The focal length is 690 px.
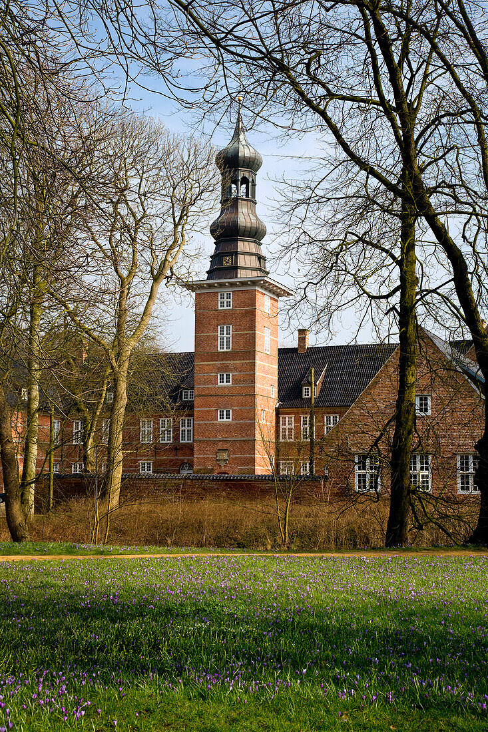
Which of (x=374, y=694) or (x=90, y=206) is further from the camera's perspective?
(x=90, y=206)

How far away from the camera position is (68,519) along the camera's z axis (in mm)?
23125

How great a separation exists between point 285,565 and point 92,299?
525 centimetres

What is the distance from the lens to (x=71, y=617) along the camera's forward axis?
631 cm

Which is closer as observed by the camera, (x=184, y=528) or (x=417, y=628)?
(x=417, y=628)

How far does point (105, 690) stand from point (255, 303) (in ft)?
149

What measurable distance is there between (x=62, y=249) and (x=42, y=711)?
408 centimetres

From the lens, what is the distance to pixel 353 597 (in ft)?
24.6

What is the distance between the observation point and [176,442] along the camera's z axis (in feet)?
180

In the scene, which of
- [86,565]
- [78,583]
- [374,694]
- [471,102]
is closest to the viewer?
[374,694]

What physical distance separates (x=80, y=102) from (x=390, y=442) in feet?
39.1

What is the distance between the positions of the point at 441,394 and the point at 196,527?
1167 cm

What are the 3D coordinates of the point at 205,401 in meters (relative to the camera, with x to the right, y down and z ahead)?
(-2.77, 2.56, 49.38)

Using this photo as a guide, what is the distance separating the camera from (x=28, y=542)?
16.3 meters

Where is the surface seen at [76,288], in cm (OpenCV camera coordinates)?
(-194, -90, 797)

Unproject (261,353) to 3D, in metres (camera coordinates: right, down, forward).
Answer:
(1.25, -0.94, 49.59)

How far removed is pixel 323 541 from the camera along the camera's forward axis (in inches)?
848

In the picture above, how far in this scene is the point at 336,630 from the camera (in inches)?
233

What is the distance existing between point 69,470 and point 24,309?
139 feet

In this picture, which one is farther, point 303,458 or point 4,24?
point 303,458

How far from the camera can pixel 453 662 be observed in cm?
493

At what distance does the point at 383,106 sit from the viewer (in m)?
13.1

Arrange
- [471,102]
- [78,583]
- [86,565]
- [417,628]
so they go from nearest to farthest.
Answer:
[417,628] → [78,583] → [86,565] → [471,102]
